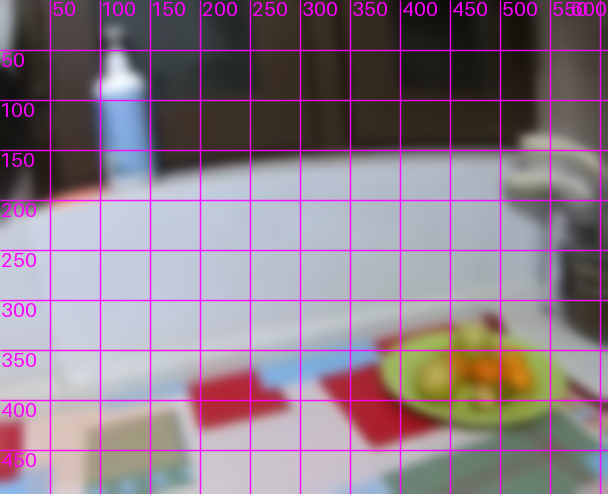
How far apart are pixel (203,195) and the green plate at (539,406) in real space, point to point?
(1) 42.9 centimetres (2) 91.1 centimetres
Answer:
(1)
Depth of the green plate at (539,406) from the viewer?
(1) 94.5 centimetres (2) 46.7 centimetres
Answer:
(2)
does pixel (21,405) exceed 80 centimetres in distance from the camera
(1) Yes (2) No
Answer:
(2)
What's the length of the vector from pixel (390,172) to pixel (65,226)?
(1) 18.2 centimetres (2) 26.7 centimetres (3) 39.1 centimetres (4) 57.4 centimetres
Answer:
(3)
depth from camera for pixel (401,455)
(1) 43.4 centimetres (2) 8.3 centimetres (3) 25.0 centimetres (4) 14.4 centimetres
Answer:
(1)
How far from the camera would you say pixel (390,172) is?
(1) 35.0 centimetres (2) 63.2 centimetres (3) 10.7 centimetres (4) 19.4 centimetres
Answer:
(2)
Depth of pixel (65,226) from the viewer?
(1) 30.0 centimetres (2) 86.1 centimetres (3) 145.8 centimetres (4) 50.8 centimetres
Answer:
(4)
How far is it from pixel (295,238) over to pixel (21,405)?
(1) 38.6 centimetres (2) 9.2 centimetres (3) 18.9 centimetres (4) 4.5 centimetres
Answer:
(1)
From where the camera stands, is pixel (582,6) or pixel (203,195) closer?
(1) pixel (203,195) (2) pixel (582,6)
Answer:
(1)
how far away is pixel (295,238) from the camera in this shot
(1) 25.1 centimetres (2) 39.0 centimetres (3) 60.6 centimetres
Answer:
(3)
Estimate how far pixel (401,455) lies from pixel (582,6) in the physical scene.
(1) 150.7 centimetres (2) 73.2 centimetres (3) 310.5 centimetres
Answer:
(2)
